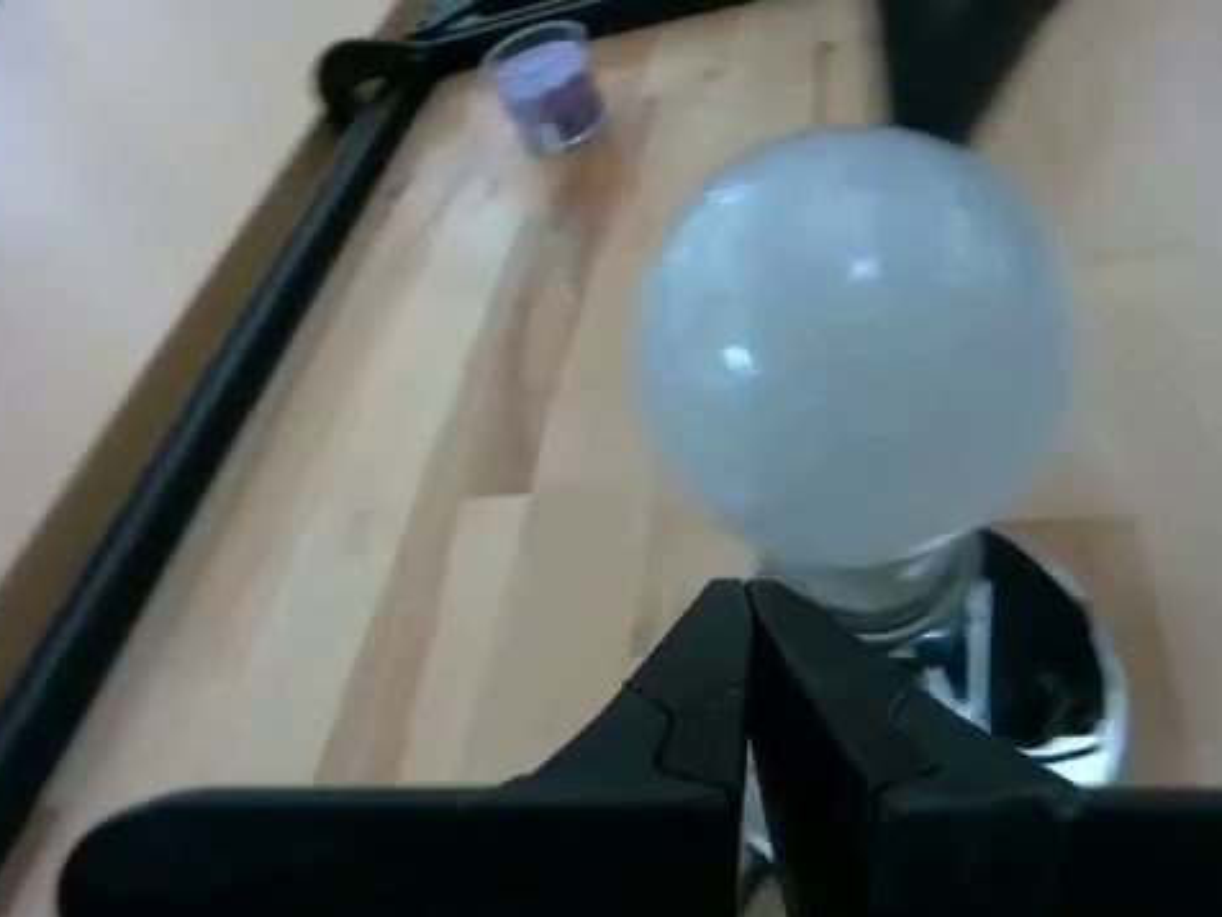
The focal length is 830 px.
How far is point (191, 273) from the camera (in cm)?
44.2
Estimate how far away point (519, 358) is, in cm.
33.0
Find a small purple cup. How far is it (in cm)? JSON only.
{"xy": [540, 65], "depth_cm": 40.6}
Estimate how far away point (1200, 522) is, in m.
0.213
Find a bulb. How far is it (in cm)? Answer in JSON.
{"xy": [853, 324], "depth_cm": 10.9}
